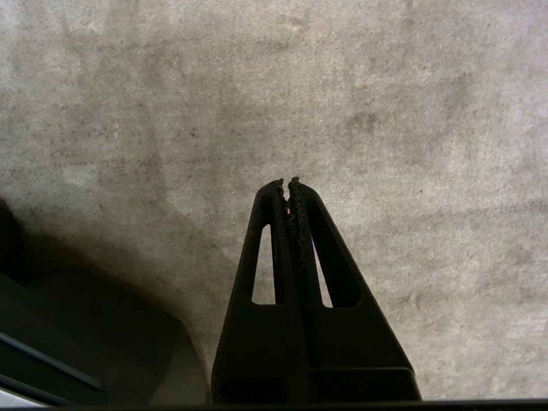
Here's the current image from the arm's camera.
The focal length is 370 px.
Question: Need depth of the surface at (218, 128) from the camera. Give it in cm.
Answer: I'd say 40.6 centimetres.

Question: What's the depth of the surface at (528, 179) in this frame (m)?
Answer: About 0.455 metres from the camera.

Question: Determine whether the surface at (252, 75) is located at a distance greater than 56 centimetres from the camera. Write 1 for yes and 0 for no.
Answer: 0

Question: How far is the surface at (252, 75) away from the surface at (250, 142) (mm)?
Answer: approx 71 millimetres

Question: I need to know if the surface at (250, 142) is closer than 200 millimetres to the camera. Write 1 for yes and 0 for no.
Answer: 0

